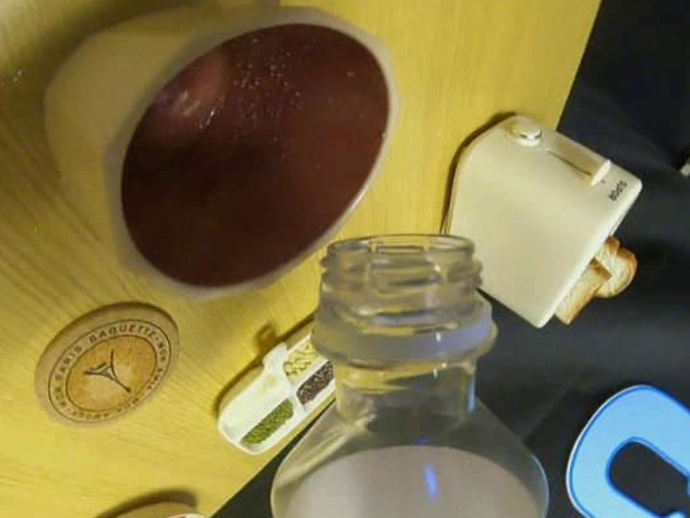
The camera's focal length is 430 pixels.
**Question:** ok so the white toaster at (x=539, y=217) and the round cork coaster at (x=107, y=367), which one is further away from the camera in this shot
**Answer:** white toaster

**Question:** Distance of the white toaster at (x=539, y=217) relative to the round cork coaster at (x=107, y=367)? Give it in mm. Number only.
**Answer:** 342

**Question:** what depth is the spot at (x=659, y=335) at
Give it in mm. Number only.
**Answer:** 590

